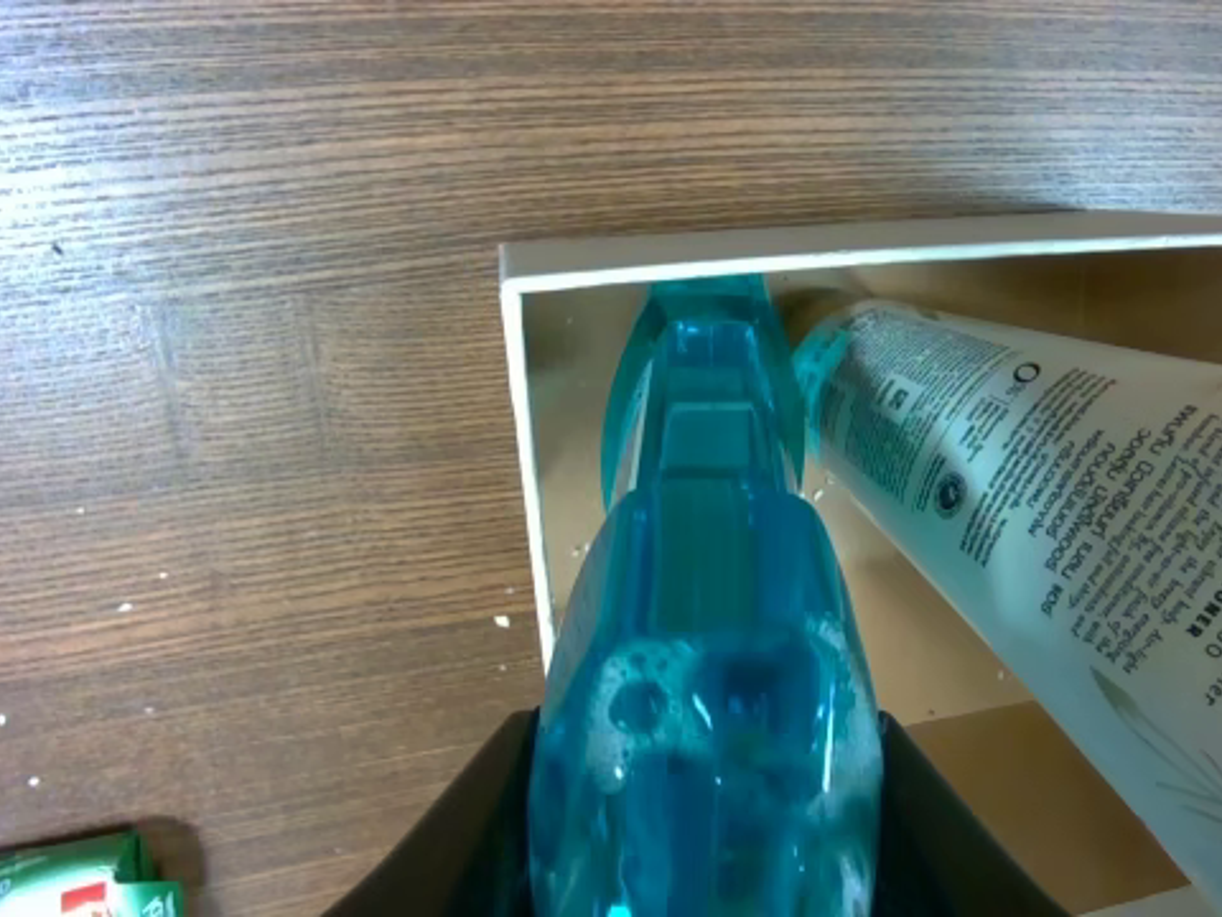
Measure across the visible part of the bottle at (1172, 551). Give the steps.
Actual size: about 6.6 cm
Edge pixels: (1129, 803), (1204, 366)
Size in pixels = sqrt((1204 - 1129)^2 + (803 - 366)^2) = 443 px
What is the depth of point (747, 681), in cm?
7.0
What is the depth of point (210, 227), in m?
0.206
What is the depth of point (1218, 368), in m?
0.129
